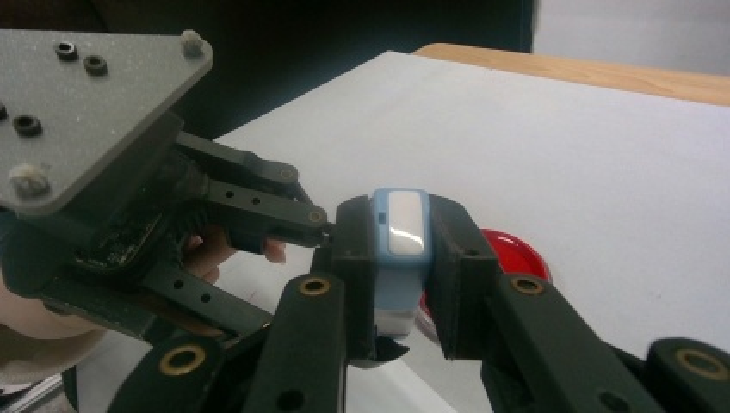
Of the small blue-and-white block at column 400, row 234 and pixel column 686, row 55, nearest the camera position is the small blue-and-white block at column 400, row 234.
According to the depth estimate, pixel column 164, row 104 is 9.2 cm from the camera.
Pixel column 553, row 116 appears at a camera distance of 35.0 cm.
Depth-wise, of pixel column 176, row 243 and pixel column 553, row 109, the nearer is pixel column 176, row 243.
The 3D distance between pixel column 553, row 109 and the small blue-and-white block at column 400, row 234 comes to 33.5 cm.
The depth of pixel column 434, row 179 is 31.9 cm.
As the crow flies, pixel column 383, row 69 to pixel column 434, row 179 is 27.9 cm.
